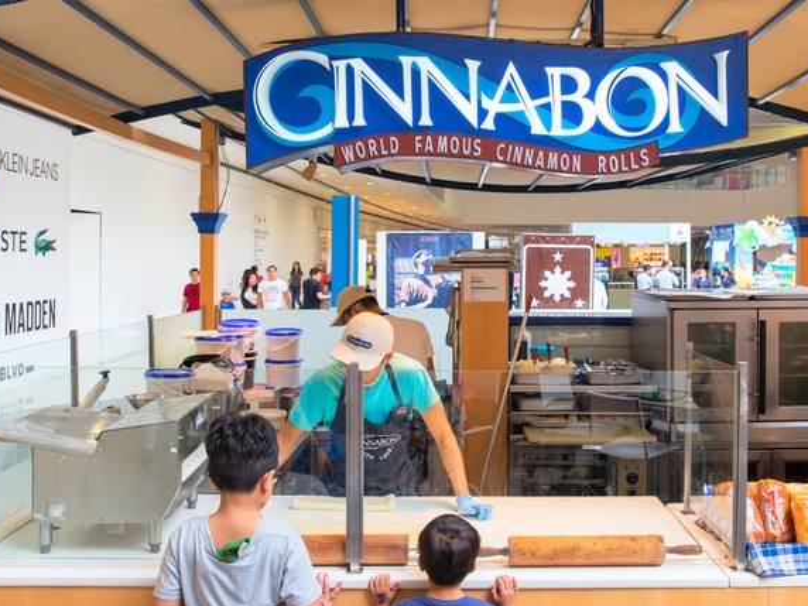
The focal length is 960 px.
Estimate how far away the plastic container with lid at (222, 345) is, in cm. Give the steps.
Edge pixels: (194, 343), (245, 348)
True size ≈ 35.4 cm
Size in the image = √((245 - 194)² + (348 - 343)²) = 51 px
Distance from the camera = focal length × true size / size in the image = 960 × 35.4 / 51 = 666.4 cm
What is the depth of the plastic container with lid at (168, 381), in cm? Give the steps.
Edge pixels: (144, 378), (194, 378)
True size ≈ 23.0 cm
Size in the image = 194 - 144 = 50 px
Distance from the camera = focal length × true size / size in the image = 960 × 23.0 / 50 = 441.6 cm
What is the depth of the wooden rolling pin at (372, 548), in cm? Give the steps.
Edge pixels: (307, 550), (408, 550)
True size ≈ 37.0 cm
Size in the image = 408 - 307 = 101 px
Distance from the camera = focal length × true size / size in the image = 960 × 37.0 / 101 = 351.7 cm
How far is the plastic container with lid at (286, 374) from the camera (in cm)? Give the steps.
Edge pixels: (265, 374), (302, 374)
True size ≈ 21.0 cm
Size in the image = 302 - 265 = 37 px
Distance from the camera = focal length × true size / size in the image = 960 × 21.0 / 37 = 544.9 cm
